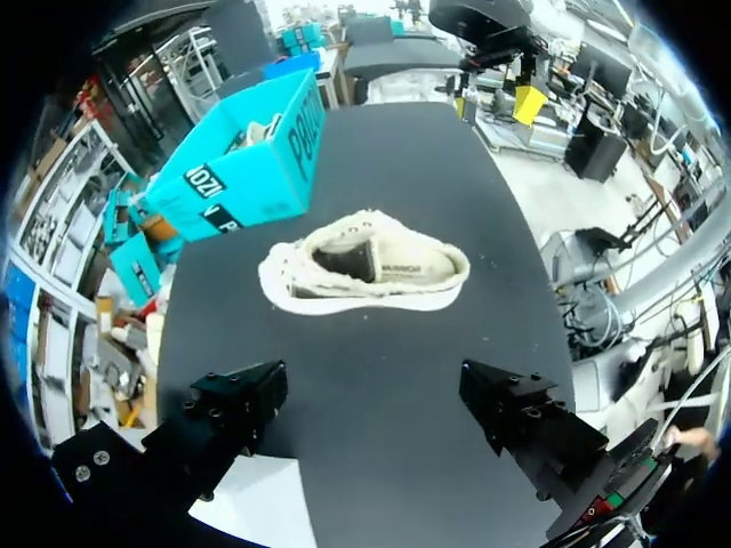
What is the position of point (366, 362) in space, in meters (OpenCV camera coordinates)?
(-0.007, 0.099, 0.281)

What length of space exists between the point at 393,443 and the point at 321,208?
0.368 metres

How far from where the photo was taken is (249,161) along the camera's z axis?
269 millimetres

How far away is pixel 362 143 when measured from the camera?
18.45 inches

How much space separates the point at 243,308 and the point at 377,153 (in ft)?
1.260

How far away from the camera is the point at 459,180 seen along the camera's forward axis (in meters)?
0.394

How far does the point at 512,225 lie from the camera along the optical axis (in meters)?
0.344

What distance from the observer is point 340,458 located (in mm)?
230

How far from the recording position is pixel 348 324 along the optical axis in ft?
0.998

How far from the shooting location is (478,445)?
219 millimetres

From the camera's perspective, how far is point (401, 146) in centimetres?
45.1

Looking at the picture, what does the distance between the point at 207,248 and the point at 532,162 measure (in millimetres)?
2090

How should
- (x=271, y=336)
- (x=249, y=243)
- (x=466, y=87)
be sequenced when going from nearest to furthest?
(x=466, y=87) → (x=271, y=336) → (x=249, y=243)

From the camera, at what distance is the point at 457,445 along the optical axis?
0.732ft

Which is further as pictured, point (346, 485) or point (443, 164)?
point (443, 164)

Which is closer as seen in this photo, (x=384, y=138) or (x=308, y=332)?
(x=308, y=332)

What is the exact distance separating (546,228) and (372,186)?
1.310m

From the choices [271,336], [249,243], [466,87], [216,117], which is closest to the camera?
[466,87]

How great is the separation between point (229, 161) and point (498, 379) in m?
0.365

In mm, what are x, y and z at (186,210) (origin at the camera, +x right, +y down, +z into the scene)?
(-328, -124, 322)

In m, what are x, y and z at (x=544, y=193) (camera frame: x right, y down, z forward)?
(1.198, -0.606, 1.289)

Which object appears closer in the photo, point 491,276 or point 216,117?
point 491,276

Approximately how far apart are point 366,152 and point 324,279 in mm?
337
